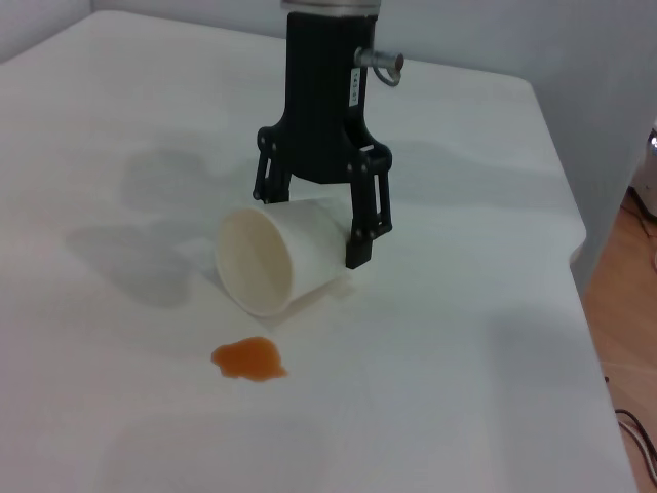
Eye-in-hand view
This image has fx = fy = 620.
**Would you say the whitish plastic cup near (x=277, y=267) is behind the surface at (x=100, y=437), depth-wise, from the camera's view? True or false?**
true

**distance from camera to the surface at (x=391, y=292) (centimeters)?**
~42.9 centimeters

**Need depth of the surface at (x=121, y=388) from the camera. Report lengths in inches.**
~13.1 inches

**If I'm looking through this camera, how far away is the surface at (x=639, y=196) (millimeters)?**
~2254 millimeters

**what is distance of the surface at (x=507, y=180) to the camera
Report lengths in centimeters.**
~59.6 centimeters

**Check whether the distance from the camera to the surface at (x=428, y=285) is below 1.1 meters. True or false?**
true

